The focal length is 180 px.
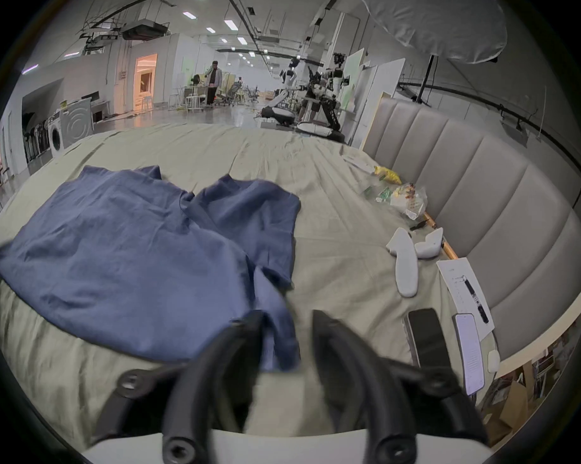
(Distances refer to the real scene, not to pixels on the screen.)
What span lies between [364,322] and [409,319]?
0.08 metres

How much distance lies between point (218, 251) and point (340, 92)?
2.72m

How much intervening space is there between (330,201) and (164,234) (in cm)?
31.8

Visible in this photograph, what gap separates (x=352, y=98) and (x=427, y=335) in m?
3.91

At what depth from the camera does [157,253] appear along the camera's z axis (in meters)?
0.19

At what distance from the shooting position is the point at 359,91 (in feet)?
8.87

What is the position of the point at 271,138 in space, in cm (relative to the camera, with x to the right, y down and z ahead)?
(-7.5, -38.2, 67.3)

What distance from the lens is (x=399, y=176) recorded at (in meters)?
0.60

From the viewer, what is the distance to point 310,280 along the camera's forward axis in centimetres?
22.6

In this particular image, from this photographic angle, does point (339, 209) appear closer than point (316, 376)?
No

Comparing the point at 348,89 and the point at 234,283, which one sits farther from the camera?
the point at 348,89

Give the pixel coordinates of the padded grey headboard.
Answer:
(477, 197)

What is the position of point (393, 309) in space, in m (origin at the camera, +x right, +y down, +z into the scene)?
(0.149, 0.111, 0.215)

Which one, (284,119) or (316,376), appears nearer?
(316,376)

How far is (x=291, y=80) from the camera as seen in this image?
107.97 inches

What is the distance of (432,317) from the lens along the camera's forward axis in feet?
0.67

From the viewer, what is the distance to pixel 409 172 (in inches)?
22.13

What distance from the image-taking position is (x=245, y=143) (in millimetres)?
559
